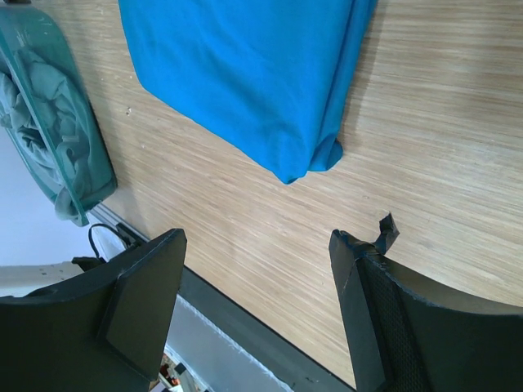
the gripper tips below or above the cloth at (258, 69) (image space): Below.
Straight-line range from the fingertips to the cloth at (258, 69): 123 mm.
